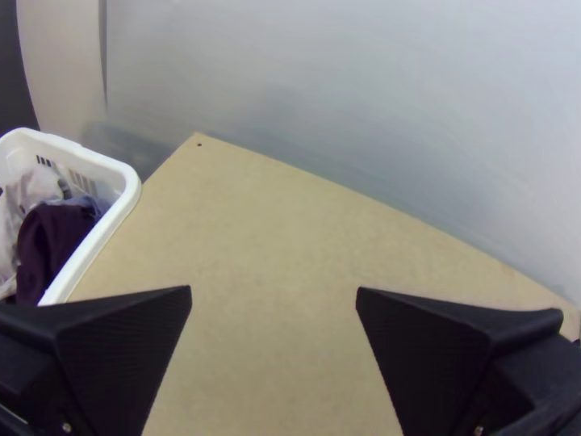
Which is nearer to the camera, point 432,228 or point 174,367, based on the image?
point 174,367

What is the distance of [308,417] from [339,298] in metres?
0.129

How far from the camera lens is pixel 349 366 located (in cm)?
24.0

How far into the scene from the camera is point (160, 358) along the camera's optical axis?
2.95 inches

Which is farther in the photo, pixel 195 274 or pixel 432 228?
pixel 432 228

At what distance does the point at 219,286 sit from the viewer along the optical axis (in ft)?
0.864

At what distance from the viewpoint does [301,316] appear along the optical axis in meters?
0.263

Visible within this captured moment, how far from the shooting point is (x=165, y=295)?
0.263ft

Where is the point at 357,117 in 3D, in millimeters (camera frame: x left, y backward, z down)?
(-118, -449, -173)

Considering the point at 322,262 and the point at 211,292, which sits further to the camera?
the point at 322,262

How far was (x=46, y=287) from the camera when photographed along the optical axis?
0.633 ft

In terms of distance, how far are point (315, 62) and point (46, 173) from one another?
492 millimetres

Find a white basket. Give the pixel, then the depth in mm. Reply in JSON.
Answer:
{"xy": [122, 173], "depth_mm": 308}

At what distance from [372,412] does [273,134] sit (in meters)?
0.479

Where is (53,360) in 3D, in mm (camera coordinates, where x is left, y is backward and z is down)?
(44, -33, 27)

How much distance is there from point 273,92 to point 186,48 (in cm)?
19.9

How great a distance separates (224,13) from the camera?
14.79 inches

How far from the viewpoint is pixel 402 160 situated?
0.476 metres
